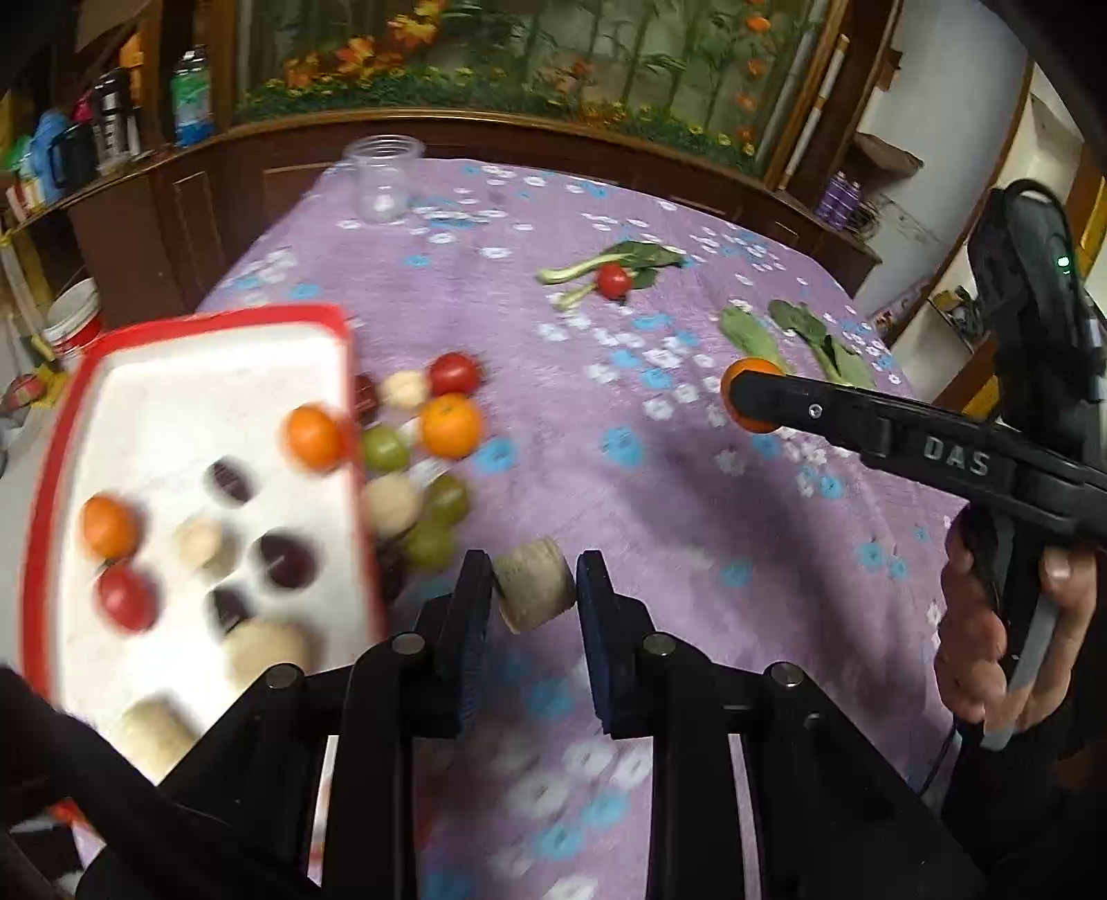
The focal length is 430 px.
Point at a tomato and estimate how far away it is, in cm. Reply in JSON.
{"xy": [455, 373], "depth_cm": 24.2}
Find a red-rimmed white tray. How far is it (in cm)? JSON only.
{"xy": [278, 354], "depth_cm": 24.0}
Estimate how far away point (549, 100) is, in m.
0.926
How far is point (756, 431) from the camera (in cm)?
16.7
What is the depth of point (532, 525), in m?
0.220
